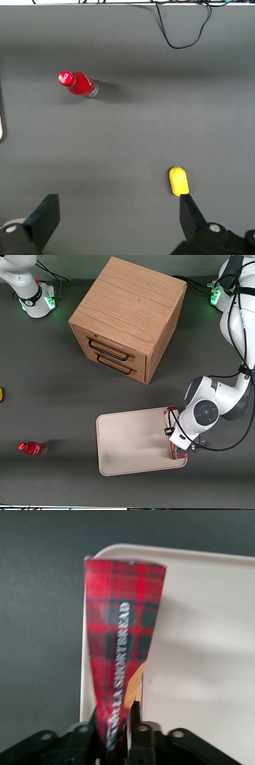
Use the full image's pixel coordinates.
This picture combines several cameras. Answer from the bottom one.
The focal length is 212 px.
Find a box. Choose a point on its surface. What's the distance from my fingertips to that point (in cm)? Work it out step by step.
Where the fingertips would meet: at (117, 711), depth ≈ 16.3 cm
Box: at (123, 651), depth ≈ 10.1 cm
Forward = object depth − fingertip depth = 10.1 − 16.3 = -6.2 cm
Right of the fingertips ≈ 0.8 cm
Down from the fingertips ≈ -4.8 cm
Distance = √(forward² + right² + down²) = √((-6.2)² + 0.8² + (-4.8)²) = 7.9 cm
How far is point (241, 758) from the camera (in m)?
0.245
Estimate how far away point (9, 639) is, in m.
0.205
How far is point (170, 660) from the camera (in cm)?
22.1
